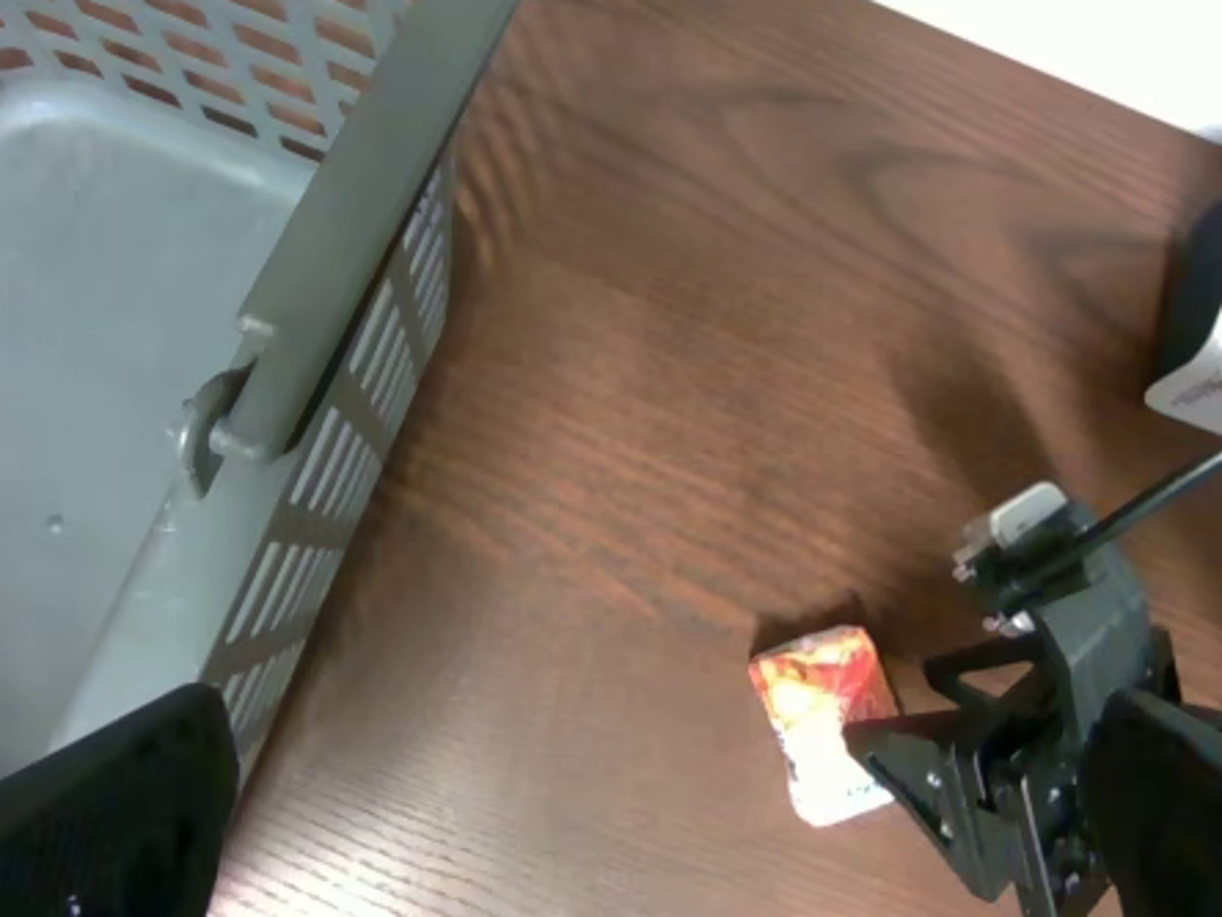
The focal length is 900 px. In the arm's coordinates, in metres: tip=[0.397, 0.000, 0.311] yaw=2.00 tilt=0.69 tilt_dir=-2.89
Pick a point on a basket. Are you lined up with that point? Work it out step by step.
Basket: at (111, 119)
Where the gripper would land if lowered vertically: (548, 652)
Error right in the image ≈ -0.210 m
Error up in the image ≈ 0.237 m
Image right, in the arm's axes = (cos(yaw), sin(yaw)) = (cos(2.00), sin(2.00)) = (-0.416, 0.909)
Image up, in the arm's axes = (-sin(yaw), cos(yaw)) = (-0.909, -0.416)
Move = error right * image right + error up * image up = -0.210 * (-0.416, 0.909) + 0.237 * (-0.909, -0.416) = (-0.128, -0.289) m
Goal = tip + move = (0.397, 0.000) + (-0.128, -0.289) = (0.269, -0.289) m
Length of the move = sqrt((-0.128)^2 + (-0.289)^2) = 0.316 m
Lined up (within 0.02 m)? 0.316 >= 0.02, so no
